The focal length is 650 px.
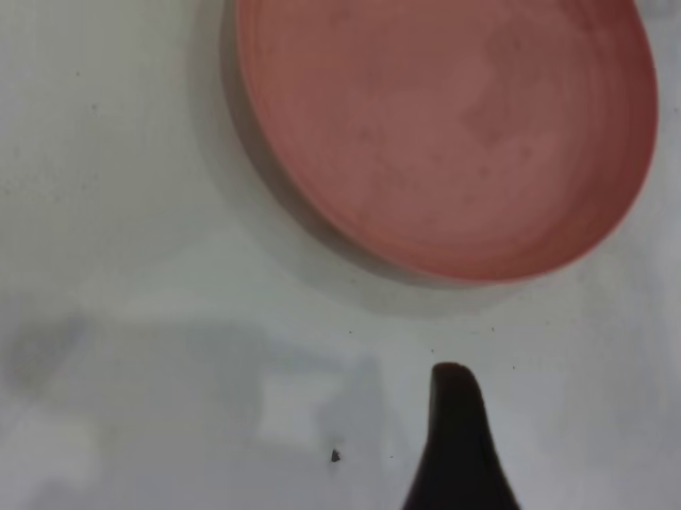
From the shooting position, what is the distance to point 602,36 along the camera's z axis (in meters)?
0.316

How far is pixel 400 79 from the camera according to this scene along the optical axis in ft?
0.938

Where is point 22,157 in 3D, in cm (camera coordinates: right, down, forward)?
(-11.6, -3.8, 23.4)

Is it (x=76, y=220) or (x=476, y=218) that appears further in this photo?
(x=476, y=218)

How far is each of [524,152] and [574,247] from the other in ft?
0.163

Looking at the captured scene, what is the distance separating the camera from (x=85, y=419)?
0.228 m

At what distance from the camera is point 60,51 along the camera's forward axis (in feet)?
0.800

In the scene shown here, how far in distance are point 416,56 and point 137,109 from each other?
0.122 m

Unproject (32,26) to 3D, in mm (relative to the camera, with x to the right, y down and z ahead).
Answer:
(-116, -87, 242)

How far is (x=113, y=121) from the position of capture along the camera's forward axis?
0.246 m

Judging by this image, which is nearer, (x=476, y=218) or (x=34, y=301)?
(x=34, y=301)

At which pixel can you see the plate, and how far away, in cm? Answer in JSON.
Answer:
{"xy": [447, 128], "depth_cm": 29.0}

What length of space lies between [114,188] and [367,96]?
0.363 ft

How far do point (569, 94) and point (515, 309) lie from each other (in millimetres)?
109

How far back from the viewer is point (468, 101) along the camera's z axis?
0.296 metres

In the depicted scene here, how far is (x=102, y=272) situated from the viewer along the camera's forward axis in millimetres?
237

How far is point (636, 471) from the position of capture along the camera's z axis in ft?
0.987

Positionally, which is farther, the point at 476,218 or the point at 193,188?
the point at 476,218
